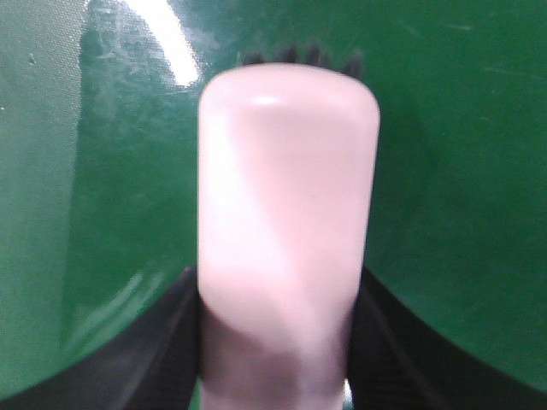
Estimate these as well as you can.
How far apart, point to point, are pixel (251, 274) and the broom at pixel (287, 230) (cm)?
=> 1.4 cm
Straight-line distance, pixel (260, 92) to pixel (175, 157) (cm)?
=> 13.3 cm
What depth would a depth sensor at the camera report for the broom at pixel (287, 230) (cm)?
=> 9.8 cm
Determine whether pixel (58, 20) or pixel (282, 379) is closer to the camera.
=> pixel (282, 379)
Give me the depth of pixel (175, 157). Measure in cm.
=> 21.8 cm
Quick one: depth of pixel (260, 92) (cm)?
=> 9.3 cm
